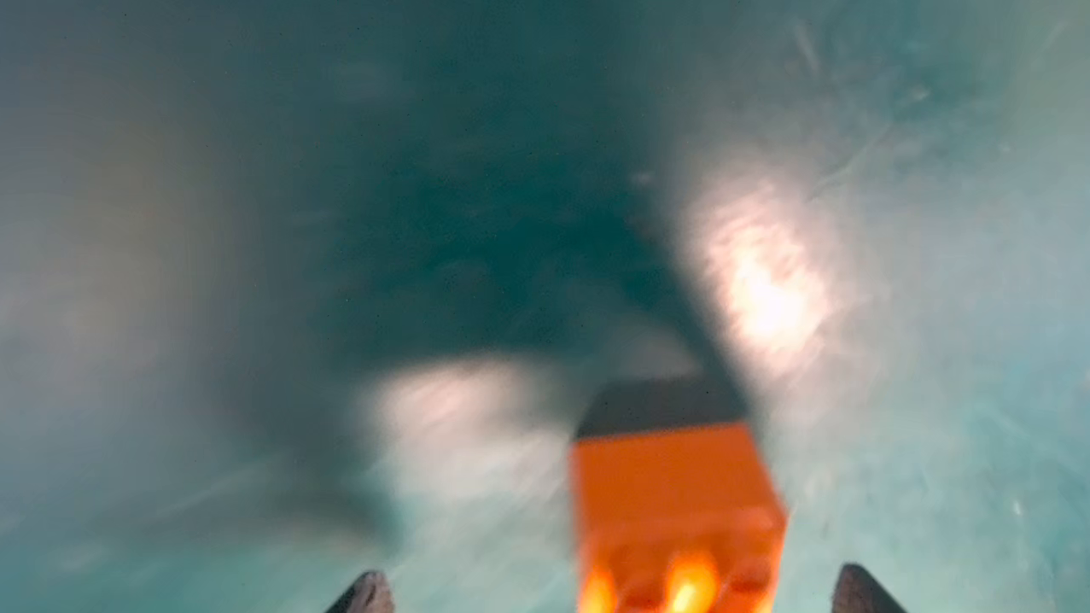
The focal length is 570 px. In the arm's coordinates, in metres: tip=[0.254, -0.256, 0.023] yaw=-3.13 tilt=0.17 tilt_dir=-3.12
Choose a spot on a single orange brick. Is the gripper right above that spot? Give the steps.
Single orange brick: pixel (676, 551)
Where the gripper would land: (612, 563)
Offset right in the image ≈ 0.008 m
Offset up in the image ≈ 0.009 m
Image right, in the arm's axes = (cos(yaw), sin(yaw)) = (cos(-3.13), sin(-3.13)) = (-1.000, -0.012)
Image up, in the arm's axes = (-sin(yaw), cos(yaw)) = (0.012, -1.000)
Move = offset right · image right + offset up · image up = 0.008 · (-1.000, -0.012) + 0.009 · (0.012, -1.000) = (-0.008, -0.009) m
Goal = tip + move = (0.254, -0.256) + (-0.008, -0.009) = (0.246, -0.265) m
Length of the move = √((-0.008)² + (-0.009)²) = 0.012 m
Lined up (within 0.02 m)? 0.012 < 0.02, so yes
